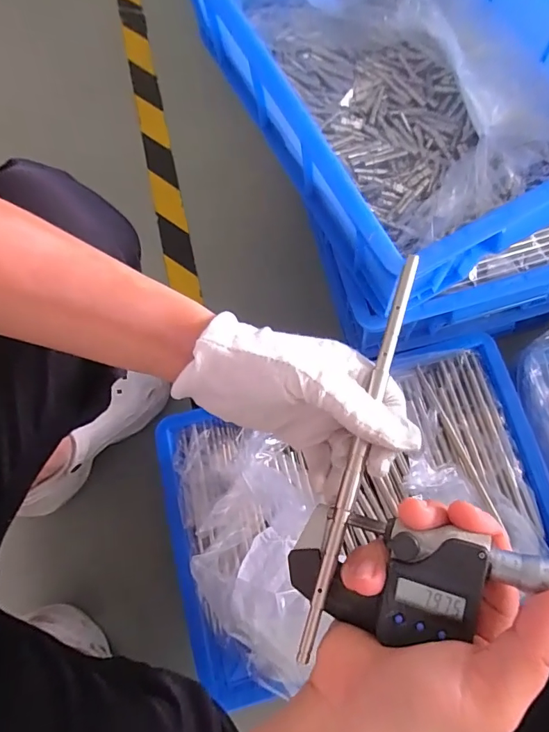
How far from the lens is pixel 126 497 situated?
0.705 meters

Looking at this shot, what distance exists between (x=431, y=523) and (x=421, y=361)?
0.341 metres

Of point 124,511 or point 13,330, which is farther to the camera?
point 124,511

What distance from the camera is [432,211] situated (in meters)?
0.386

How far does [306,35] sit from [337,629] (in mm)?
535

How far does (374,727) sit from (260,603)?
0.822 ft

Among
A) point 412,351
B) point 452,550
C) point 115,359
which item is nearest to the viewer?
point 452,550

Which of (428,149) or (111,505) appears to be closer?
(428,149)

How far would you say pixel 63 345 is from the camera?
0.269 m

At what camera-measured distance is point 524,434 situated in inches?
17.80

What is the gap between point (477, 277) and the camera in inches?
16.77

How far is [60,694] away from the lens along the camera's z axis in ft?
1.046

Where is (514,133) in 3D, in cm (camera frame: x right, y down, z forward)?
(22.5, -21.2, 38.4)

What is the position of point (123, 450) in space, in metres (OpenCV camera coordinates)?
(-0.217, 0.132, 0.697)

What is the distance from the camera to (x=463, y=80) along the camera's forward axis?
0.392 m

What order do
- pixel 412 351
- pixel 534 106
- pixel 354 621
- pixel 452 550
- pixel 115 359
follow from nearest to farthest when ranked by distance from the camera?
pixel 452 550 → pixel 354 621 → pixel 115 359 → pixel 534 106 → pixel 412 351

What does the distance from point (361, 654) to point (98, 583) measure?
61.0 centimetres

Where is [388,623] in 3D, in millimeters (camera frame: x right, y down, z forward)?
(53, 117, 187)

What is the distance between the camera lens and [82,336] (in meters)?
0.258

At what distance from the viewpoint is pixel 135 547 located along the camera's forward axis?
0.700m

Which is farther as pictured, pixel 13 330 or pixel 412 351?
pixel 412 351

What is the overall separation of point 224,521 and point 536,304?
42.6 centimetres
